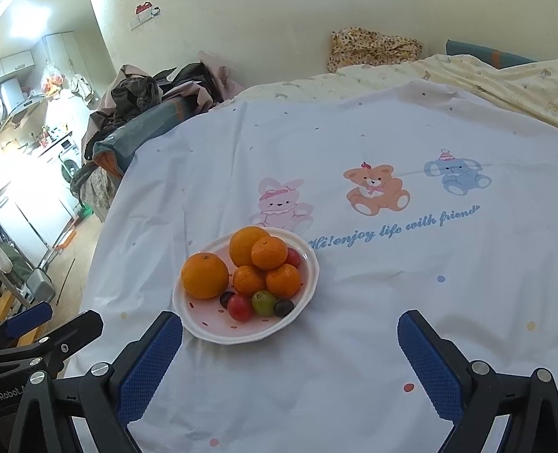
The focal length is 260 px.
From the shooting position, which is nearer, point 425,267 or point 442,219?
point 425,267

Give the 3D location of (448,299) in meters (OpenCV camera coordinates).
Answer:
(0.187, 0.079, 0.240)

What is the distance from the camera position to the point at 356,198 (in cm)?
41.1

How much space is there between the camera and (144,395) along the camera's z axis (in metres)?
0.071

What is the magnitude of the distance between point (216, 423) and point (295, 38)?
1728 millimetres

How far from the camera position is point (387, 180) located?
0.423 m

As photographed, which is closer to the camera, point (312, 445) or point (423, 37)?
point (312, 445)

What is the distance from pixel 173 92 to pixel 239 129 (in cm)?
44.7

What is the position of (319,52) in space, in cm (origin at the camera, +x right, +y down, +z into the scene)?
(23.4, -107.7, 135.4)

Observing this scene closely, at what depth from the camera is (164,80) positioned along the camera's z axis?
1.172 m

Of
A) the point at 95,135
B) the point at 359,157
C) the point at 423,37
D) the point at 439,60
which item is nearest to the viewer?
the point at 359,157

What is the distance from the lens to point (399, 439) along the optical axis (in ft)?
0.490

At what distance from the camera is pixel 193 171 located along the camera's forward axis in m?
0.605

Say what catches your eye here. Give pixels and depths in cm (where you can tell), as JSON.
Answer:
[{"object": "green grape", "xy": [263, 301], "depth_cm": 29.3}, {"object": "sheet", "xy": [428, 279], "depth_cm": 26.8}, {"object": "cream quilt", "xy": [556, 96]}, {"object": "red grape", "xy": [239, 308], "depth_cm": 29.8}, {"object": "white plate", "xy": [204, 317], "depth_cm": 31.3}]

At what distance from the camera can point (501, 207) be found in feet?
0.965

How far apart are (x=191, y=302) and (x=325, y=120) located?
584 mm

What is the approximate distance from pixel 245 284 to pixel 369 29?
5.591 feet

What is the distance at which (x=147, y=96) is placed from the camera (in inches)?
30.12
